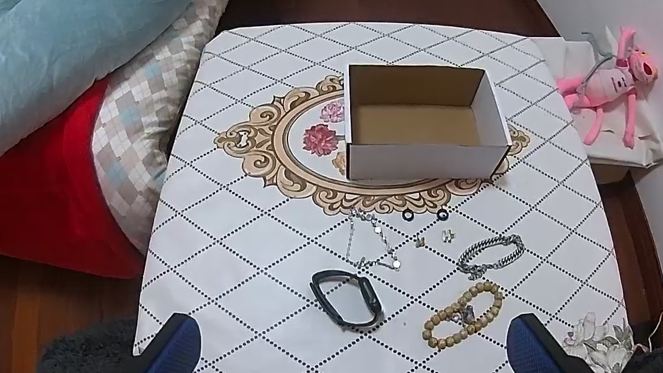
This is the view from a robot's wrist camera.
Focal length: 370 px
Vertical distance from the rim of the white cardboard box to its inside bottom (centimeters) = 6.5 cm
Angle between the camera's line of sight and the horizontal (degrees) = 61°
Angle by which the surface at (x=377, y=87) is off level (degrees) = 82°
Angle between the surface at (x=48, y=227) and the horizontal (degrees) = 72°
